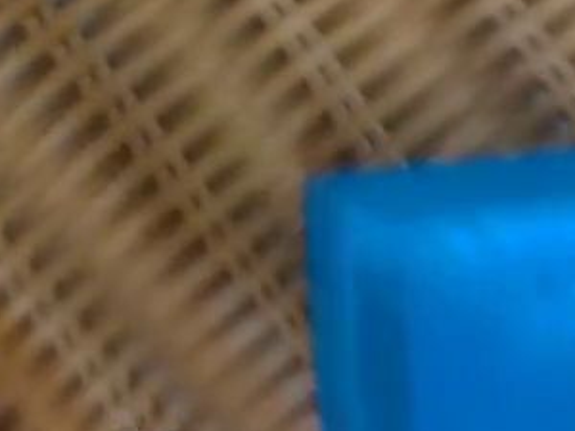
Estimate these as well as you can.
### Depth estimate for pixel (491, 332), please. Give it in cm.
11.6 cm

### Can you tell how much farther the camera is from pixel (131, 267) than from the blue block at pixel (564, 378)? Give it in cm.
5.0 cm

### Any idea how far the woven basket floor at pixel (68, 90) is from pixel (114, 418)? Give it in cm.
4.8 cm

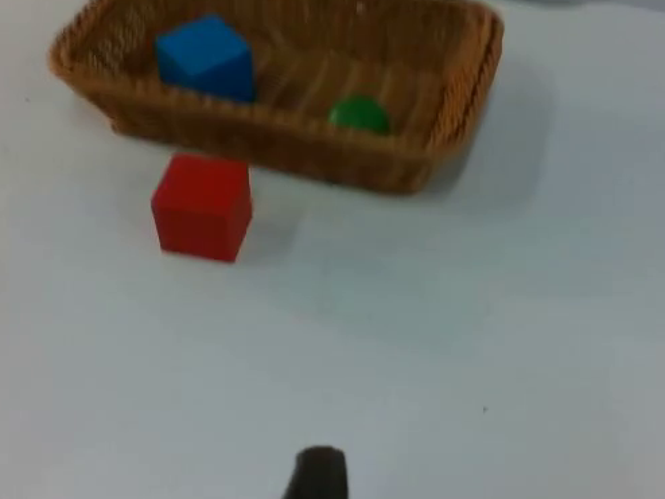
### Depth estimate for pixel (587, 202), please. Give it in cm.
57.5 cm

### Can you tell how much farther the camera is from pixel (522, 237) than from pixel (31, 447)? Give it in cm.
11.2 cm

### Any idea how far pixel (587, 202) is from the red cube at pixel (201, 206)? Give it in cm.
26.7 cm

